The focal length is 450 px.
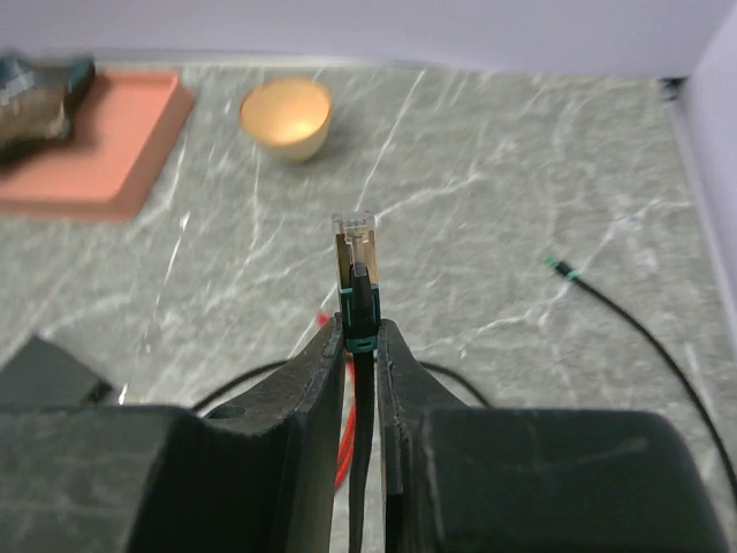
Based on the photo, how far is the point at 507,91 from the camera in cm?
62.4

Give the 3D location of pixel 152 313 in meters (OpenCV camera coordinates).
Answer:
(-0.246, 0.044, 0.494)

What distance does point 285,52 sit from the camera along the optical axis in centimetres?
68.2

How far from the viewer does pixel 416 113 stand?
0.613 metres

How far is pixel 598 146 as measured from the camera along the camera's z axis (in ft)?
1.867

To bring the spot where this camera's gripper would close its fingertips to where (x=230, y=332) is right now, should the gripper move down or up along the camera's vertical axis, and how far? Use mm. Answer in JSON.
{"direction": "down", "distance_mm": 43}

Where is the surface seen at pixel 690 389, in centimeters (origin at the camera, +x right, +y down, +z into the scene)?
(29.6, 10.9, 42.3)

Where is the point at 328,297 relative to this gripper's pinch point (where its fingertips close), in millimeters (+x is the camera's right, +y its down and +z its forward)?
(-47, 7, 342)

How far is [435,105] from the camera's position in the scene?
24.34 inches

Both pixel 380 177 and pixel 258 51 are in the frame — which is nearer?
pixel 380 177

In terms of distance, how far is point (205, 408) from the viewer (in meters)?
0.443

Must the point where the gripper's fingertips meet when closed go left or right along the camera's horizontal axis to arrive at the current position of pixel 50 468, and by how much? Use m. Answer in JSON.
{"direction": "left", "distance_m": 0.018}

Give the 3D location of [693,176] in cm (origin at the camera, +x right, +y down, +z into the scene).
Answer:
(38.2, -11.7, 54.1)

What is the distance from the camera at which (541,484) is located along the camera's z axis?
1.20 inches

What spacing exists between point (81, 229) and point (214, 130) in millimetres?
212

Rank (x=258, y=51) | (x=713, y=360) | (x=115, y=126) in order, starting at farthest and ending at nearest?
(x=258, y=51) → (x=115, y=126) → (x=713, y=360)

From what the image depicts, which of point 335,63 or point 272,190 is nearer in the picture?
point 272,190

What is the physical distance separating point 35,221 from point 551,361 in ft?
2.075

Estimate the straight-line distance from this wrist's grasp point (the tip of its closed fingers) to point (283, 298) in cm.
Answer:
35.8

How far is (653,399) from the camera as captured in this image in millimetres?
423

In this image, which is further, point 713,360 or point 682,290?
point 682,290

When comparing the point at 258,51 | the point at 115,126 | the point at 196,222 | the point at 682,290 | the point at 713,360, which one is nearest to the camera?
the point at 713,360

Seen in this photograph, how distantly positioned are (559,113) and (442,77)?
6.64 inches

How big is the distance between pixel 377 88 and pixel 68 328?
0.492 m

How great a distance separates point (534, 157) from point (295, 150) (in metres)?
0.296

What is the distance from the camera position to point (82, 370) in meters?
0.442

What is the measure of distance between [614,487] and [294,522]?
0.053 m
